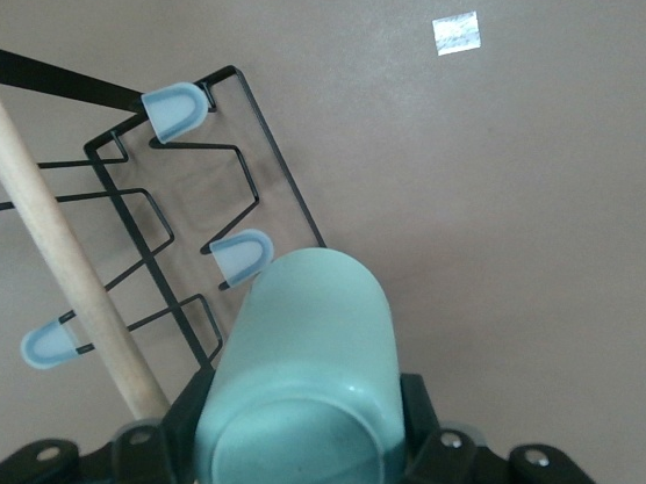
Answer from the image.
distance camera the cup located at [303, 391]
(A) 11.3 centimetres
(B) 6.5 centimetres
(C) 34.4 centimetres
(D) 19.7 centimetres
A
If I drew a straight line from the point at [195, 175] to the cup located at [303, 391], how long would it be?
(A) 17.2 centimetres
(B) 40.9 centimetres
(C) 26.5 centimetres
C
The point at [365, 99] vs the point at [317, 392]: how much deeper into the scene is the first?
(A) 20.7 centimetres
(B) 9.4 centimetres
A
